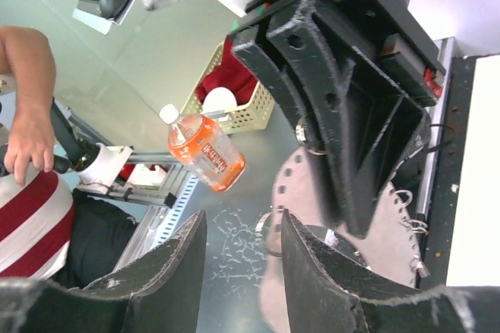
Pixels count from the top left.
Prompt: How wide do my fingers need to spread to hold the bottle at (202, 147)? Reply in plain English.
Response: Width-wise, the bottle at (202, 147) comes in at 9.6 centimetres.

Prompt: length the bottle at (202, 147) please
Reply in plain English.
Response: The longest visible dimension of the bottle at (202, 147) is 19.7 centimetres.

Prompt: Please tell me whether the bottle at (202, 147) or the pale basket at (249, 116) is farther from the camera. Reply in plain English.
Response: Between the bottle at (202, 147) and the pale basket at (249, 116), the object deeper in the scene is the pale basket.

